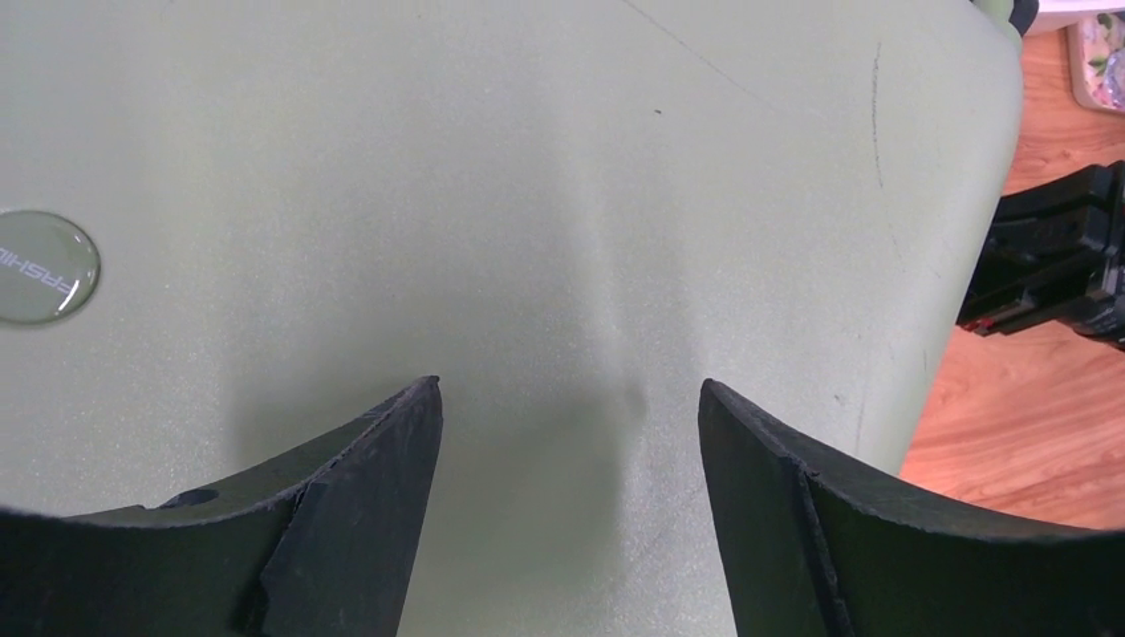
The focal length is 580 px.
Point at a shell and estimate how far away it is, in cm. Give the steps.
Position in the image: (531, 199)
Edges: (69, 318), (953, 318)
Size in pixels = 953 - 69 = 884 px
Actual size ≈ 27.3 cm
Distance from the camera = focal length × actual size / size in pixels = 580 × 27.3 / 884 = 17.9 cm
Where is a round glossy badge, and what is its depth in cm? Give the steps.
Position in the image: (41, 266)
Edges: (50, 214), (50, 321)
Size in pixels = 321 - 214 = 107 px
Actual size ≈ 2.6 cm
Distance from the camera = focal length × actual size / size in pixels = 580 × 2.6 / 107 = 14.1 cm
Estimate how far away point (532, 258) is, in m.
0.168
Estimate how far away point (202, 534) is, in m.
0.053
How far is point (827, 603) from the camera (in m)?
0.076
